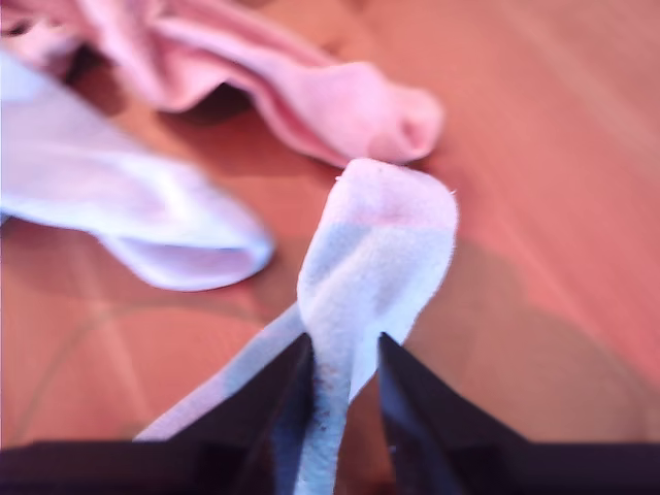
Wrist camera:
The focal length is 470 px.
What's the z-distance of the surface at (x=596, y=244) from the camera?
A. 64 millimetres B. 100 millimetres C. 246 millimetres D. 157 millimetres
D
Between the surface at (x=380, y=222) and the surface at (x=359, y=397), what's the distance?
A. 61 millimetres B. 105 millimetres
A
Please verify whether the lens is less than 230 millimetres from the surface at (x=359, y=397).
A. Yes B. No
A
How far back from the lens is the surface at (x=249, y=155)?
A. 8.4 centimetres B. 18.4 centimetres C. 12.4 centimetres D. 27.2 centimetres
B
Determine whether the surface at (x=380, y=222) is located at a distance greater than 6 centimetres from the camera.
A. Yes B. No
A
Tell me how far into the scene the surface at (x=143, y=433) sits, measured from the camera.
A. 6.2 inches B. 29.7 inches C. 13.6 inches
A
